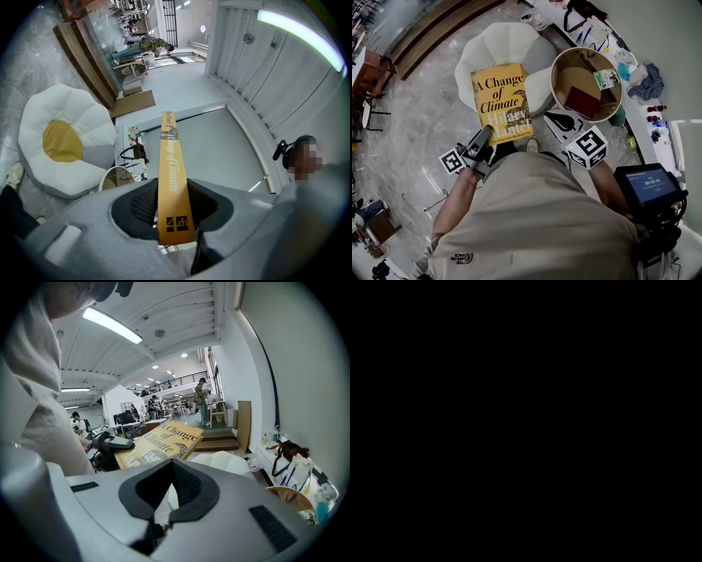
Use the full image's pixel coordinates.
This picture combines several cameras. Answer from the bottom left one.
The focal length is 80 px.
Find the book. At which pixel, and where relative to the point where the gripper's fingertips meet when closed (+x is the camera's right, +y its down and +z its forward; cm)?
(164, 441), offset (-2.1, 0.7, 12.3)

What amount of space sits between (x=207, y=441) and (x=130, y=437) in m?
3.212

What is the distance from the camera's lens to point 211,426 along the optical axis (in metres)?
2.360

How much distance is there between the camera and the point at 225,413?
213.9 centimetres

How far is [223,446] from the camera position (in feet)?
5.345

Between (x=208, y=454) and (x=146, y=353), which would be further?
(x=146, y=353)

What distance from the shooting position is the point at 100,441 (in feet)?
0.677

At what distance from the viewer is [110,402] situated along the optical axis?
3.972 m

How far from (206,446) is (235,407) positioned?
52.02 inches

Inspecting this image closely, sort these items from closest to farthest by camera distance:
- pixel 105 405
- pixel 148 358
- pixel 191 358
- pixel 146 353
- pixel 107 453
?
1. pixel 107 453
2. pixel 146 353
3. pixel 148 358
4. pixel 105 405
5. pixel 191 358

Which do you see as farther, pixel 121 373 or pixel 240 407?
pixel 121 373

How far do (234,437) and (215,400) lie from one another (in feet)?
3.911

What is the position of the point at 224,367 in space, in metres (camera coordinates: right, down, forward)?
(1.557, -1.657, 2.108)

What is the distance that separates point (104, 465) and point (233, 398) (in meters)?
2.687

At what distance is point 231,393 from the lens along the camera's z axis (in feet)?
6.925

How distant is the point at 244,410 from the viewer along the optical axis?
4.626ft

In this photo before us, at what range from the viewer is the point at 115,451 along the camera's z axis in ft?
0.691

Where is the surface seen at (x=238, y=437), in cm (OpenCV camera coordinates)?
(157.6, 43.2, 174.6)
